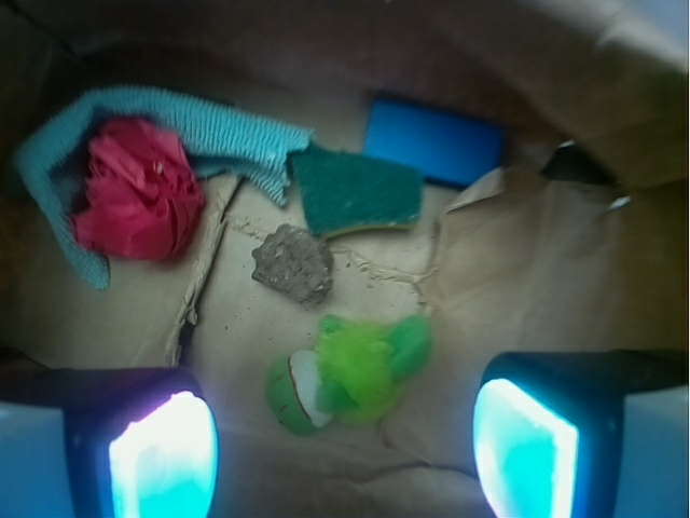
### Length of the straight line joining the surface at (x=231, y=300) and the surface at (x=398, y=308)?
Around 86mm, point to point.

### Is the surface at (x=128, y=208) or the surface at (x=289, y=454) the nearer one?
Closer: the surface at (x=128, y=208)

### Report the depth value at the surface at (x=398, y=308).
Close to 184mm.

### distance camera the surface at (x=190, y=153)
Maybe 157mm.

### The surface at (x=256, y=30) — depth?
Around 154mm.

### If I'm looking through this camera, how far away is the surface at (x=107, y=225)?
134mm from the camera.

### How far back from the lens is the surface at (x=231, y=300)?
Close to 181mm.

